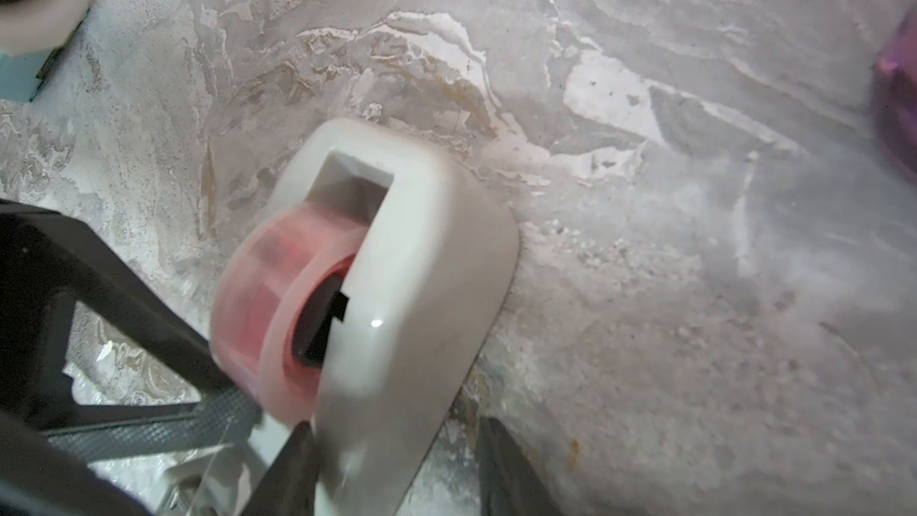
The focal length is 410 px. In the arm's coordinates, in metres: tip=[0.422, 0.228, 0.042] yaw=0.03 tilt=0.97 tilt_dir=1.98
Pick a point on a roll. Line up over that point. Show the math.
Roll: at (278, 295)
Going straight down, the gripper lands at: (415, 442)
Offset right in the picture ~ -0.013 m
Offset up in the picture ~ 0.027 m
Picture right, in the arm's axes = (cos(yaw), sin(yaw)) = (cos(0.03), sin(0.03)) = (1.000, 0.030)
Picture up, in the arm's axes = (-sin(yaw), cos(yaw)) = (-0.030, 1.000)
Move = offset right * picture right + offset up * picture up = -0.013 * (1.000, 0.030) + 0.027 * (-0.030, 1.000) = (-0.014, 0.027) m
Target = tip + move = (0.422, 0.228) + (-0.014, 0.027) = (0.408, 0.255) m
Distance to move = sqrt((-0.014)**2 + 0.027**2) = 0.030 m
Lined up to begin with (within 0.02 m)? 0.030 >= 0.02, so no
